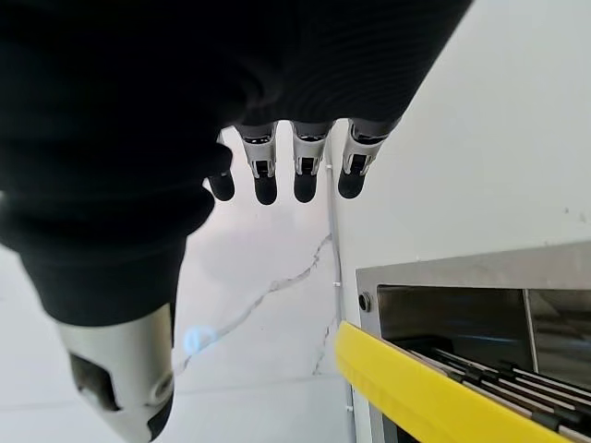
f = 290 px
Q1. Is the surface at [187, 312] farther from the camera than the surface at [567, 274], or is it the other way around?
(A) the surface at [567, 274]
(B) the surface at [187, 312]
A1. B

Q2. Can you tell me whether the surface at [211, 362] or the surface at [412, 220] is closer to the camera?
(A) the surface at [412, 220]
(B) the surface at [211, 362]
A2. A

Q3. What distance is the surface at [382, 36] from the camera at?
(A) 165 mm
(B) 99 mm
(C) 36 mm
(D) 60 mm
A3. D

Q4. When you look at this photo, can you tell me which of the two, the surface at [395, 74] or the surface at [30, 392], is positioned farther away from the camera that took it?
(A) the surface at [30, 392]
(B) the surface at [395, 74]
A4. A

